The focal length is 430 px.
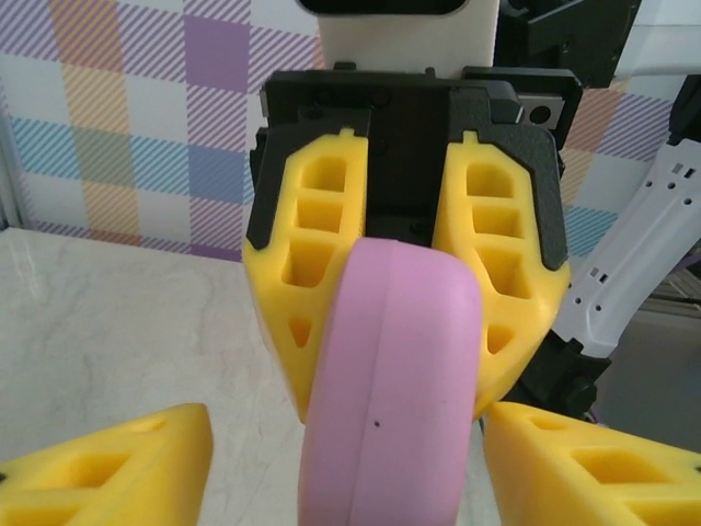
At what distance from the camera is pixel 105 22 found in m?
0.576

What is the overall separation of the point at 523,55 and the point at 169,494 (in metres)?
0.200

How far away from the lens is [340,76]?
12.0 centimetres

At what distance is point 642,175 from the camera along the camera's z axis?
26.22 inches

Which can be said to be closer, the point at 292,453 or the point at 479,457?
the point at 292,453

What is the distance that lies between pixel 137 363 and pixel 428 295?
0.504 metres

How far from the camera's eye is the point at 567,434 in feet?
0.237

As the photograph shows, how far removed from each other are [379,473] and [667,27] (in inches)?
10.85

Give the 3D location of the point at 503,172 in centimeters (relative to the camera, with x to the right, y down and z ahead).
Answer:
(3.8, -2.2, 10.1)

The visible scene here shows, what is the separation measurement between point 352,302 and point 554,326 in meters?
0.399

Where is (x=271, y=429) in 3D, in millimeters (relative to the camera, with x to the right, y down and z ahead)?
(-76, 171, 446)

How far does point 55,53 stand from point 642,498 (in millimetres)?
774

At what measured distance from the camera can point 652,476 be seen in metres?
0.064

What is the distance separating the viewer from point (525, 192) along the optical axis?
98 millimetres

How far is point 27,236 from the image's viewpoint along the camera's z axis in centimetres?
66.7

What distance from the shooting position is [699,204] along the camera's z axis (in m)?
0.335

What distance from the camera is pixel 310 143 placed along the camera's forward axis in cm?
10.8

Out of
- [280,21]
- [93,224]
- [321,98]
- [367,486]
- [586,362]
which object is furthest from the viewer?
[93,224]

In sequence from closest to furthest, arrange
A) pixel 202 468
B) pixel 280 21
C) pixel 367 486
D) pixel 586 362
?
1. pixel 367 486
2. pixel 202 468
3. pixel 586 362
4. pixel 280 21

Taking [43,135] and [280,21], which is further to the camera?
[43,135]

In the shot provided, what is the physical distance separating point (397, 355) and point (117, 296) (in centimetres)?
60.9

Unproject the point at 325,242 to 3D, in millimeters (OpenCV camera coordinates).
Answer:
(-4, -5, 93)

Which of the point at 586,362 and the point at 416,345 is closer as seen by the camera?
the point at 416,345
